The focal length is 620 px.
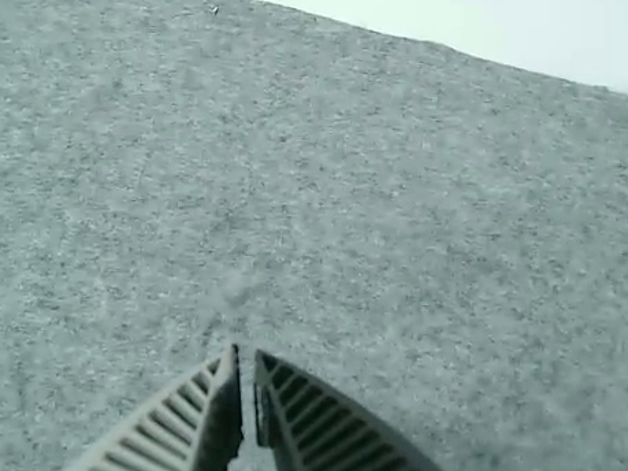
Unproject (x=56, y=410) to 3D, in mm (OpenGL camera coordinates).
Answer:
(-97, -66, -229)

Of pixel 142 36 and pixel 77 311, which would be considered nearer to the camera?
pixel 77 311

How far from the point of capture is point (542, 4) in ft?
1.260

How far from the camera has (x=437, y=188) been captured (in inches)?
12.91

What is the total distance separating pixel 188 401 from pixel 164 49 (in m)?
0.326

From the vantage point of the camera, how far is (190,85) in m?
0.368

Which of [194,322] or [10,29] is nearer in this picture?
[194,322]

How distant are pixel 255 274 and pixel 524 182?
15.9cm

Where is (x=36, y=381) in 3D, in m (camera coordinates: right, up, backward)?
(-0.108, -0.057, -0.237)

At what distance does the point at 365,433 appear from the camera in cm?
9.9

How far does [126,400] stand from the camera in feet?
0.768

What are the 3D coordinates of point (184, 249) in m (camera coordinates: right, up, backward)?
(-0.060, -0.007, -0.286)

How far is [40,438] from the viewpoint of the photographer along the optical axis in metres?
0.222

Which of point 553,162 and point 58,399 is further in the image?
point 553,162

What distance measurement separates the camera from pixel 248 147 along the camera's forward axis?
0.337m

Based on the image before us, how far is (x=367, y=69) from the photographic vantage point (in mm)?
394

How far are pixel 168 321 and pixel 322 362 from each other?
67mm

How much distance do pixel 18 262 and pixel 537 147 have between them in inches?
10.98

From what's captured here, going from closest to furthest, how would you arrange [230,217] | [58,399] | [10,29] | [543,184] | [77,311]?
[58,399]
[77,311]
[230,217]
[543,184]
[10,29]

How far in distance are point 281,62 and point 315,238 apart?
14.5cm

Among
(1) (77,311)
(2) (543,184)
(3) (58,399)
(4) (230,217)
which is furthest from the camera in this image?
(2) (543,184)

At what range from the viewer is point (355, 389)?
0.807 ft

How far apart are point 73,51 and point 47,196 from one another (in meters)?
0.123
